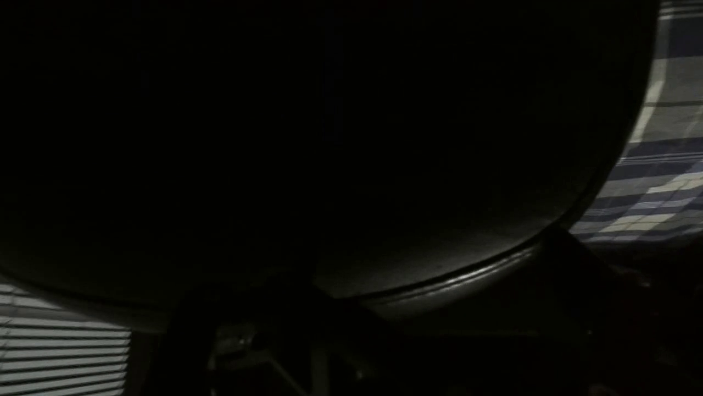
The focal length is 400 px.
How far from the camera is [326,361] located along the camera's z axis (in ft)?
0.32

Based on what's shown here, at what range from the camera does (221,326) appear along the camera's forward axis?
9.8 centimetres

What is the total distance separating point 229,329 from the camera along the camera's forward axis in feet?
0.34

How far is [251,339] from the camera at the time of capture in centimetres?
11.4

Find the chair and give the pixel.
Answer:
(329, 165)

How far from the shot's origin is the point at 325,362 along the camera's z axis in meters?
0.10

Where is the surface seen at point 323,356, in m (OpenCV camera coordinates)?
(-0.007, 0.037, 0.096)

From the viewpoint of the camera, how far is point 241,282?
6.65 inches

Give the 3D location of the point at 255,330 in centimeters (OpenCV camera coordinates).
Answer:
(-2.8, 3.7, 11.3)

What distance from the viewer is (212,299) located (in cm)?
10.5

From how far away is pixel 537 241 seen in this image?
0.529ft
